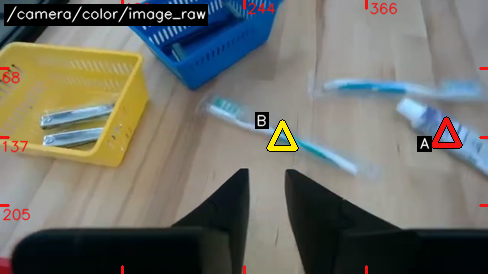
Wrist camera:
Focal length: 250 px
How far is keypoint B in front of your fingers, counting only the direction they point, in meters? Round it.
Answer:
0.14 m.
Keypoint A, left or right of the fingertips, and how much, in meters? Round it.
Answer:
Right 0.18 m.
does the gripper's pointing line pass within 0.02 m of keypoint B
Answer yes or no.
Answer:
No.
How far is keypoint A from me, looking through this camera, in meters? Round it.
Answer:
0.23 m.
